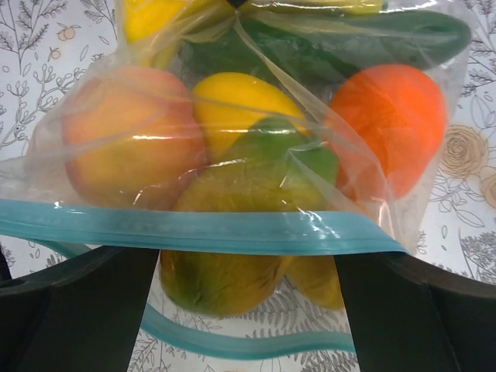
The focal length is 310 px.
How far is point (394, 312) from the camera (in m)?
0.085
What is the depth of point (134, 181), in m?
0.162
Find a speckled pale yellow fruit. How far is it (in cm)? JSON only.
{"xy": [312, 273], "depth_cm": 15.2}
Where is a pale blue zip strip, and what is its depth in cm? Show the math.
Location: (295, 232)
Edge pixels: (202, 251), (203, 212)
Apparent size = sqrt((203 - 202)^2 + (251 - 212)^2) = 39 px
Real size ≈ 1.3 cm
Distance = focal length * real size / apparent size = 310 * 1.3 / 39 = 10.3 cm
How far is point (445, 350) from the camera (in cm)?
6.4
